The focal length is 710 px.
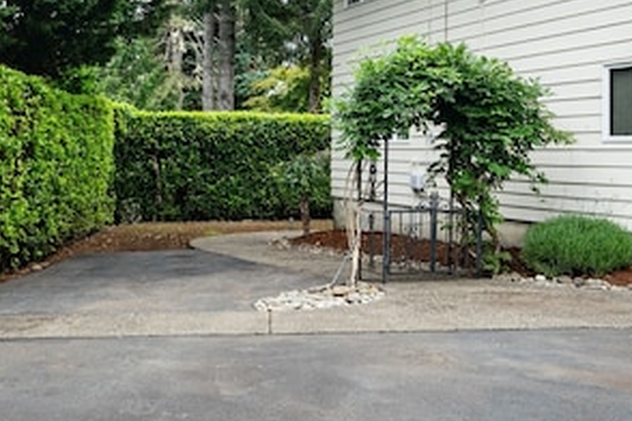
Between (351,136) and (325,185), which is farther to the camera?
(325,185)

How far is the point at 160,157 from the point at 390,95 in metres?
7.83

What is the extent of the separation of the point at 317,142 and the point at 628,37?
7745 millimetres

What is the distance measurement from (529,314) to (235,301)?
2.36 m

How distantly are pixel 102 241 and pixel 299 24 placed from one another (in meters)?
9.68

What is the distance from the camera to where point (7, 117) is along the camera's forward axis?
22.3ft

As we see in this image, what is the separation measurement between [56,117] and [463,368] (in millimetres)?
6141

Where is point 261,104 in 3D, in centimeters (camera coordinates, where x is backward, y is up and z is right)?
(-2331, 355, -186)

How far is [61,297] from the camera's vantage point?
6.29 m

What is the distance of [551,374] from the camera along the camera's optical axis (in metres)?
4.43

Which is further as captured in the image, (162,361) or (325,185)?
(325,185)

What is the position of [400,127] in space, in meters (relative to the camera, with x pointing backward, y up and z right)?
(-7.10, 0.82, 0.79)

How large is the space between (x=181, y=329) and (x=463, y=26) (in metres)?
6.82

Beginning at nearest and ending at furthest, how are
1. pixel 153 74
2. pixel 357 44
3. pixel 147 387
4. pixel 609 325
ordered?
pixel 147 387 < pixel 609 325 < pixel 357 44 < pixel 153 74

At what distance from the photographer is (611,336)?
5424 mm

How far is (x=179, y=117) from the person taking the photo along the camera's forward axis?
13897 millimetres

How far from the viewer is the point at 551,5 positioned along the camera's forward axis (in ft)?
29.3

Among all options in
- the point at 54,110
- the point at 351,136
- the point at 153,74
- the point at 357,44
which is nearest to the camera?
the point at 351,136

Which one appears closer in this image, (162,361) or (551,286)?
(162,361)

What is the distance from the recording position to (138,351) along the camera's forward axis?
14.9ft

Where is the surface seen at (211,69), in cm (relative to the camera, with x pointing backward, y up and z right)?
(-1935, 395, -293)

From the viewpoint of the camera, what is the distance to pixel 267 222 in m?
14.6

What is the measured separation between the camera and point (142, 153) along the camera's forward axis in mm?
13680
